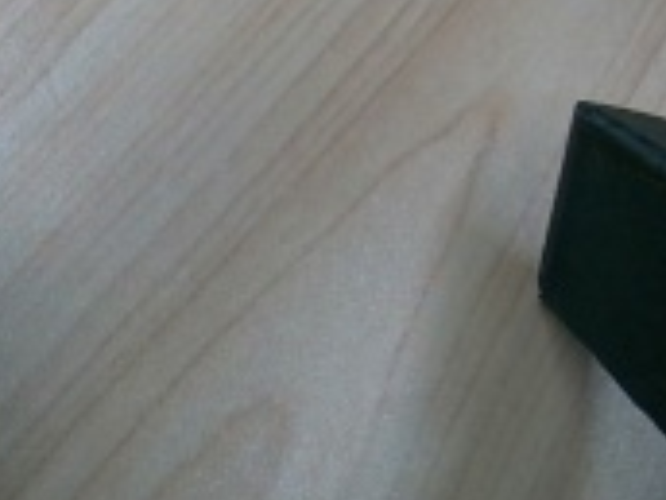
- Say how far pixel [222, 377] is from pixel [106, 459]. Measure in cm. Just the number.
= 1.9
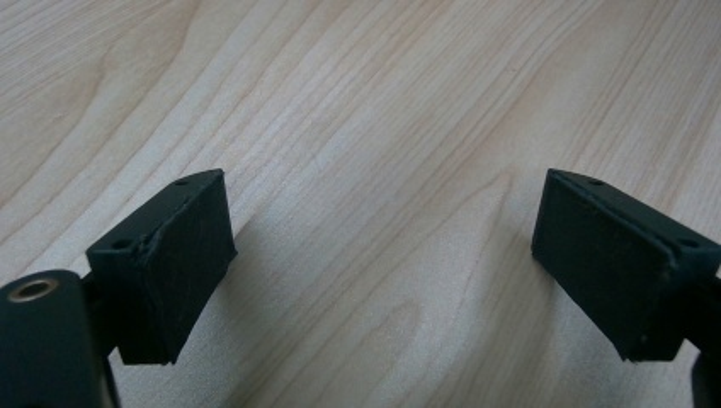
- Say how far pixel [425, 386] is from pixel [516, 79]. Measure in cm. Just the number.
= 12.0
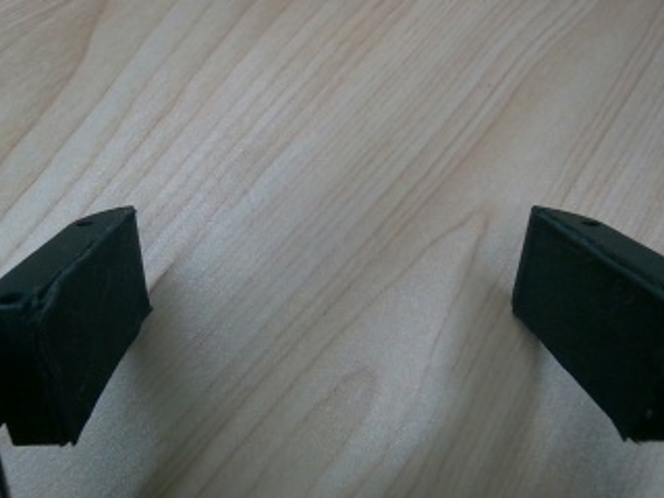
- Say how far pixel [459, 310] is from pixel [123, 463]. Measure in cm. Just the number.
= 9.2
